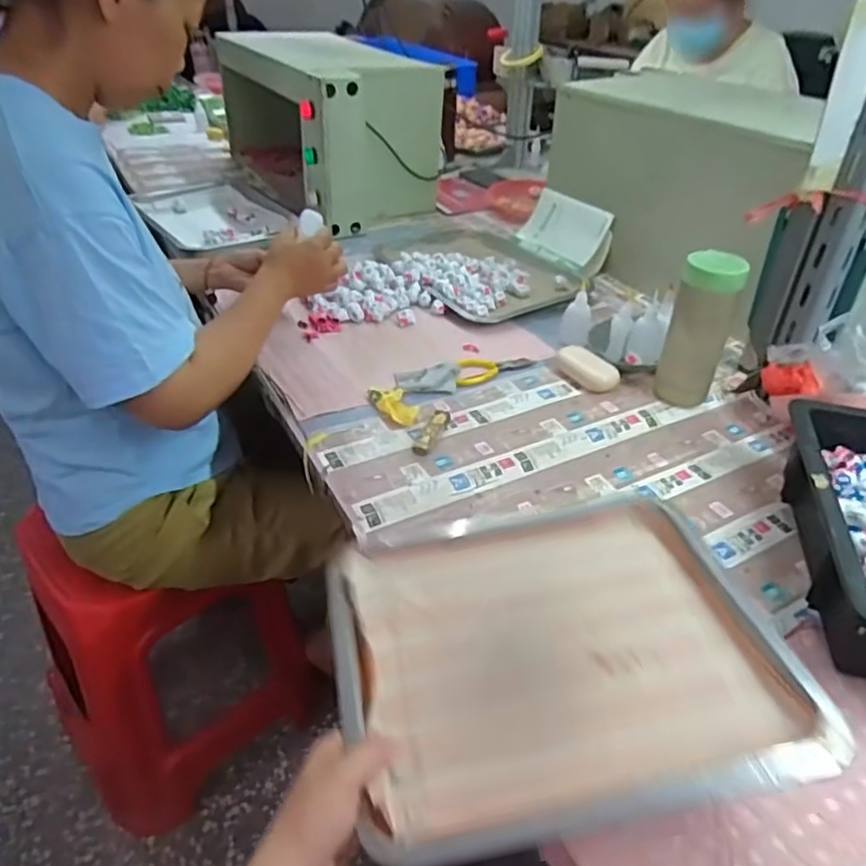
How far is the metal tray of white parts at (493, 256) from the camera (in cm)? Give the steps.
Edge pixels: (373, 251), (581, 282)
Actual span ≈ 37.2 cm
Span in pixels = √((581 − 373)² + (282 − 251)²) = 210 px
Focal length ≈ 650 px
Depth = focal length × actual span ÷ span in pixels = 650 × 37.2 ÷ 210 = 115.1 cm
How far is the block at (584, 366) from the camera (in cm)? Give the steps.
Edge pixels: (558, 351), (615, 387)
Actual span ≈ 9.2 cm
Span in pixels = √((615 − 558)² + (387 − 351)²) = 67 px
Depth = focal length × actual span ÷ span in pixels = 650 × 9.2 ÷ 67 = 89.3 cm
